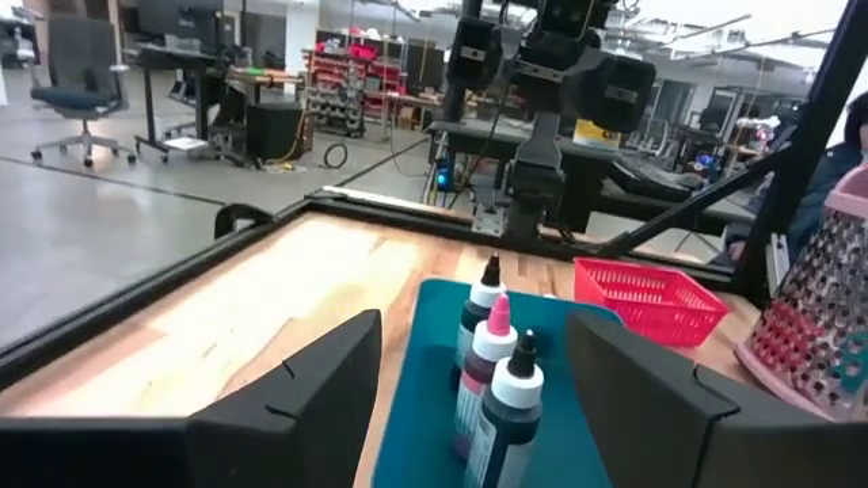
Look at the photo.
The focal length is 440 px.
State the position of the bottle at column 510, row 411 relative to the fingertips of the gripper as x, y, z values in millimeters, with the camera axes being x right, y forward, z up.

[29, 128, -69]

